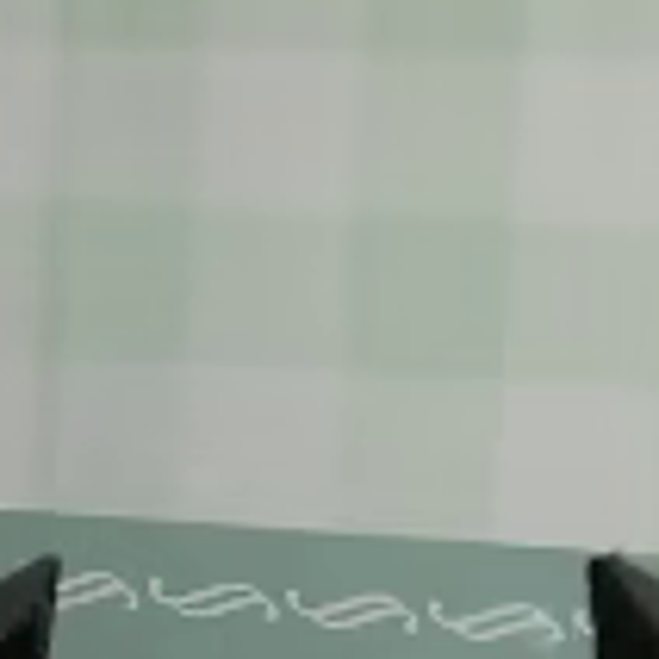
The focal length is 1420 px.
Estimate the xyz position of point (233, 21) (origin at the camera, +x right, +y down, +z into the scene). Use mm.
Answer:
(-25, -78, 362)

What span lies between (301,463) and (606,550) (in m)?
0.079

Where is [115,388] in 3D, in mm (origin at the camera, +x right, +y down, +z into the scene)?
(-55, 15, 368)

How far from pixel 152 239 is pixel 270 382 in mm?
48

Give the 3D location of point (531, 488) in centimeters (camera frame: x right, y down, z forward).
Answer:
(5.1, 4.0, 35.8)

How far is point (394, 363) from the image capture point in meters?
0.361

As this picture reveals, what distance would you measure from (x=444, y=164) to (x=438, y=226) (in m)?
0.016

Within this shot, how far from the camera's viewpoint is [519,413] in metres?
0.358

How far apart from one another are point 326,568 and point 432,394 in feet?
0.171

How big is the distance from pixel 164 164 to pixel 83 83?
3.0cm

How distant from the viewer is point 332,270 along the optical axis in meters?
0.362

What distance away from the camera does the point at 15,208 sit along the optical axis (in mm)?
369

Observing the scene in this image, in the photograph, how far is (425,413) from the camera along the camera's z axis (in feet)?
1.182

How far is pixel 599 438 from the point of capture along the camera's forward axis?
0.356 metres

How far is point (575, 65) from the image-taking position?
1.163ft

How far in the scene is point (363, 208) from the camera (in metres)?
0.360

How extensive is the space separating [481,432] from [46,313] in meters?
0.116

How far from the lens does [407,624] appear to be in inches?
14.21
